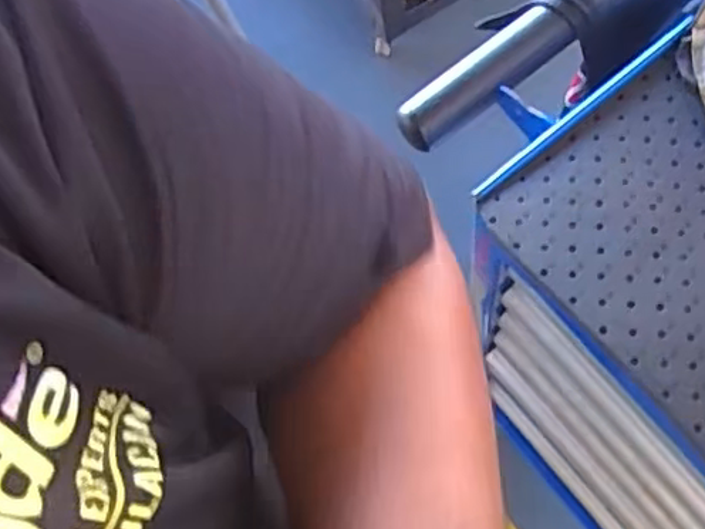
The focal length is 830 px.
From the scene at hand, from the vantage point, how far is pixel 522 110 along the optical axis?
0.555m

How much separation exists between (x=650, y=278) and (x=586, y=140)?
0.100 m

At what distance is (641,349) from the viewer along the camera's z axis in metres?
0.434

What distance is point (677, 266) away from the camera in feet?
1.480

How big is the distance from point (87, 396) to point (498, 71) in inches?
16.36

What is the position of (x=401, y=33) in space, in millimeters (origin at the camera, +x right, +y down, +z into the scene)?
(100, -452, 1579)

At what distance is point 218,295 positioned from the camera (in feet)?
0.826

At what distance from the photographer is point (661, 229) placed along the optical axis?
1.517ft

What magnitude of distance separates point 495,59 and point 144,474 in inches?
16.28

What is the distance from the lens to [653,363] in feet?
1.414

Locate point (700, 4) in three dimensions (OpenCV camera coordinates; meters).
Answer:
(0.231, -0.172, 0.507)

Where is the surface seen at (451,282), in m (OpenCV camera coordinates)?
(0.038, 0.006, 0.308)

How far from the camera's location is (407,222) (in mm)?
306

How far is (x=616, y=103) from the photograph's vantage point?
502 mm

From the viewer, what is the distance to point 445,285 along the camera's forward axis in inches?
12.03
